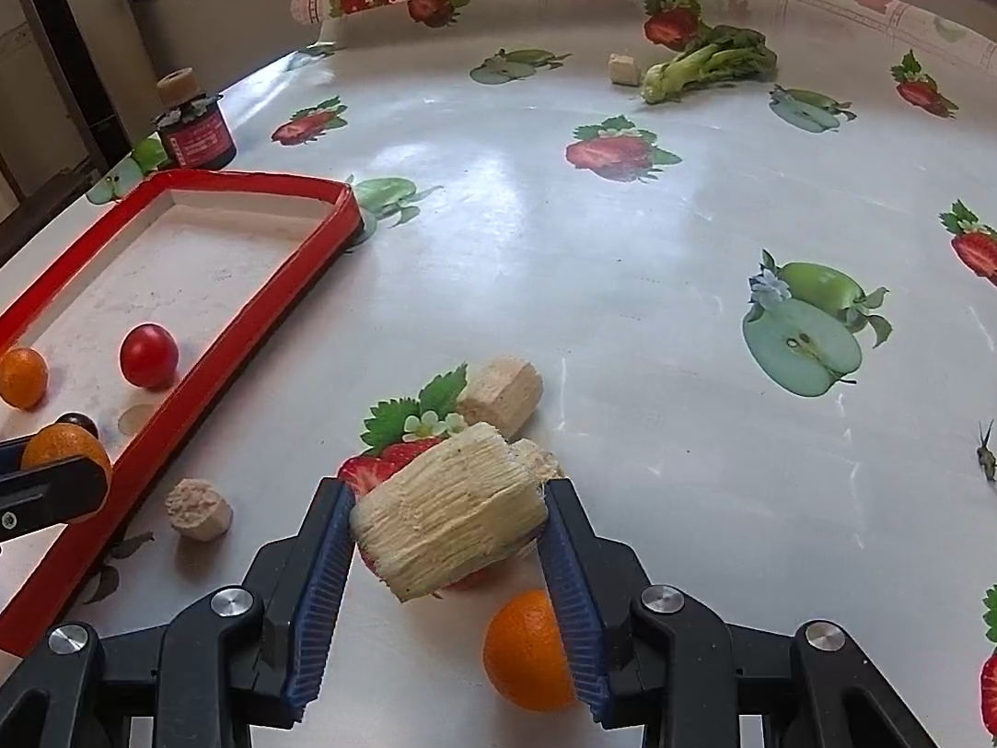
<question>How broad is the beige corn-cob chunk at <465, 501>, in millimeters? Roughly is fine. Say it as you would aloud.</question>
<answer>thirty-seven millimetres</answer>
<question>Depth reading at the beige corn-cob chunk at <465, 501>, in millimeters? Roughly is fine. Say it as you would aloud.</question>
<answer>one hundred twelve millimetres</answer>
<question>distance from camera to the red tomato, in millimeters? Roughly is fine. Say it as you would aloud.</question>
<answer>two hundred fifty-three millimetres</answer>
